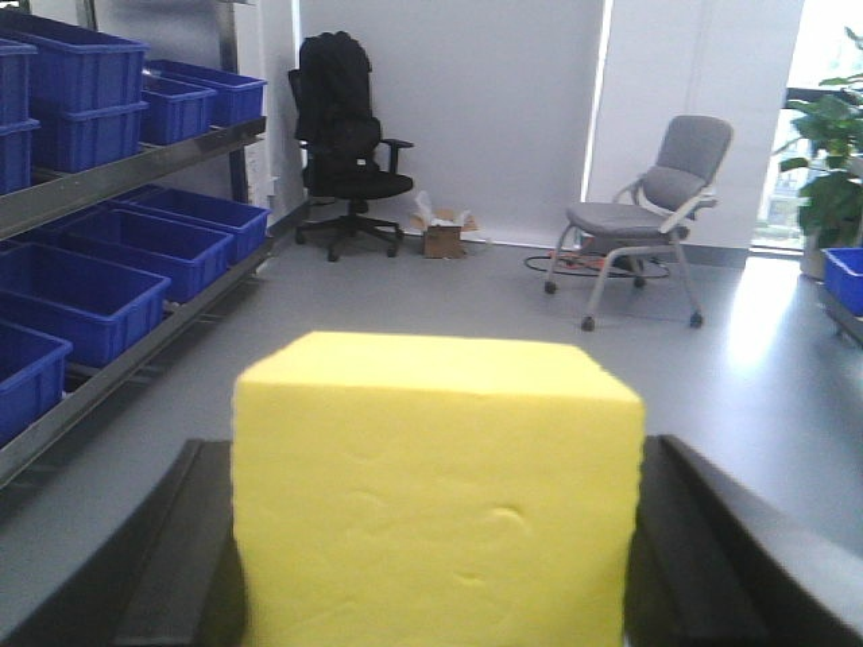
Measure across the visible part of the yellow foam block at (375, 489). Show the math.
Physical span ≈ 5.2 cm
Endpoints: (233, 489), (638, 489)
Span in the image = 638 - 233 = 405 px
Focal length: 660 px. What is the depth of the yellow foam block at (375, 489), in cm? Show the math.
Depth = focal length · physical span / span in the image = 660 · 5.2 / 405 = 8.5 cm
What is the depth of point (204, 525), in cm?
8.4
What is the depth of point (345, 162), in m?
3.443
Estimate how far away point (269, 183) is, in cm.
344.7
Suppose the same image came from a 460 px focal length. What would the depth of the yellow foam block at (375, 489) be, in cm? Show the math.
Depth = focal length · physical span / span in the image = 460 · 5.2 / 405 = 5.9 cm
